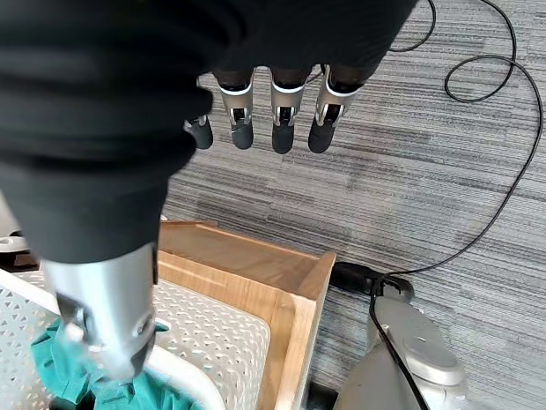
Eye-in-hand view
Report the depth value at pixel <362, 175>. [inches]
Around 27 in.

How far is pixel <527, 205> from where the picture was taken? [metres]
Around 0.60 m.

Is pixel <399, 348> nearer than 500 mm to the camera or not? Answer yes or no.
Yes.

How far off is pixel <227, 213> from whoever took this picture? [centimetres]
Around 80 cm.

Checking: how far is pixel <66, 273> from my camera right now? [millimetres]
Around 61 mm.

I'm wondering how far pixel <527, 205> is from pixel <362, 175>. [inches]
Around 13 in.

